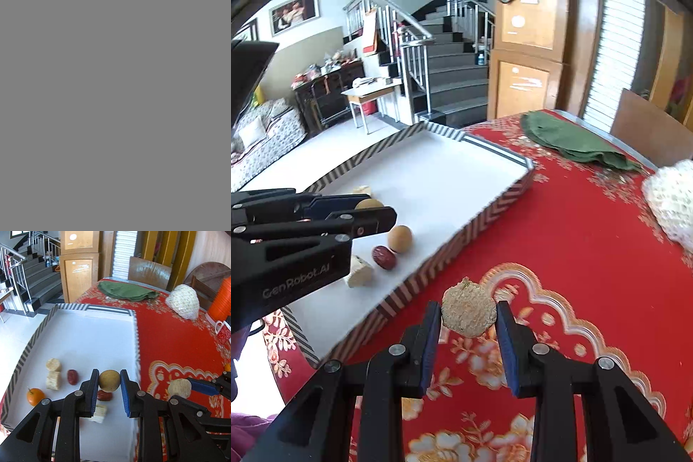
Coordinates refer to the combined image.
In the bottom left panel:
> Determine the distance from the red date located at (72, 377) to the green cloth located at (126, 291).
0.372m
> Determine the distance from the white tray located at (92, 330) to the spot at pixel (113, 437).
0.231m
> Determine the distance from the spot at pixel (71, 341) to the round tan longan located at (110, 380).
0.162m
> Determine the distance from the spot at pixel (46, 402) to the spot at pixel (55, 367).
0.128m
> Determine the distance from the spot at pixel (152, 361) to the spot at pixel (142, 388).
0.069m
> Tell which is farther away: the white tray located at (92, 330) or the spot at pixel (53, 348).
the white tray located at (92, 330)
